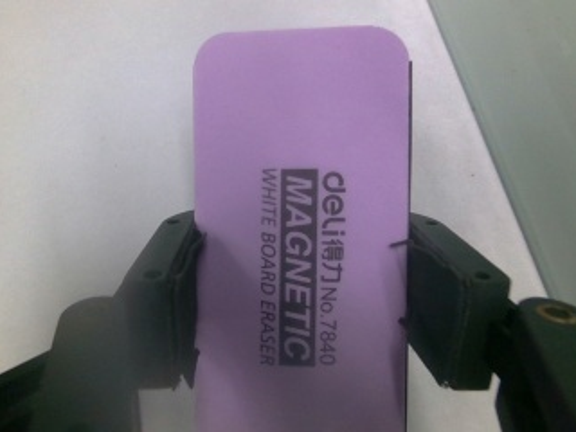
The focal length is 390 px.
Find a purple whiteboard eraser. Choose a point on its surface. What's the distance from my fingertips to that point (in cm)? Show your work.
Where the fingertips would meet: pixel (293, 238), depth ≈ 11.2 cm
Purple whiteboard eraser: pixel (301, 90), depth ≈ 8.4 cm
Forward = object depth − fingertip depth = 8.4 − 11.2 = -2.8 cm
Right of the fingertips ≈ 0.0 cm
Down from the fingertips ≈ -3.3 cm
Distance = √(forward² + right² + down²) = √((-2.8)² + 0.0² + (-3.3)²) = 4.3 cm
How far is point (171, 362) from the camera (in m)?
0.071
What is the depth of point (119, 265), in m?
0.136
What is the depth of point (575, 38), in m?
0.107
